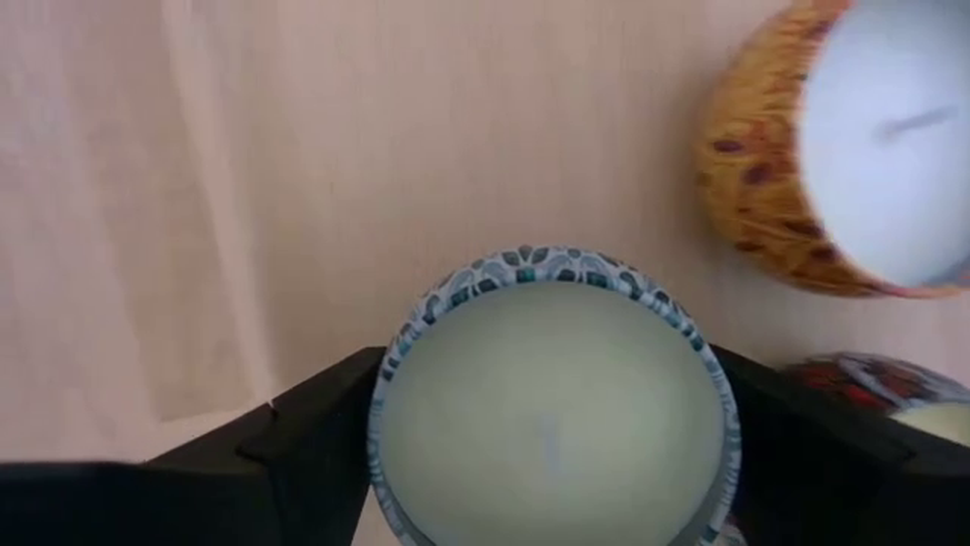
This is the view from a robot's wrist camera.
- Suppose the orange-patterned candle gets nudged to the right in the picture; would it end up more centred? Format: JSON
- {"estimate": "no"}
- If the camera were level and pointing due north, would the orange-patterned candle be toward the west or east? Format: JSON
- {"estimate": "east"}
